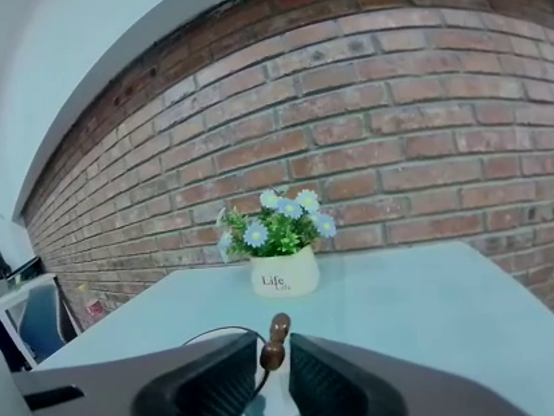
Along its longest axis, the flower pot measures 4.6 inches.
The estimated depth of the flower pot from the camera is 12.8 inches.
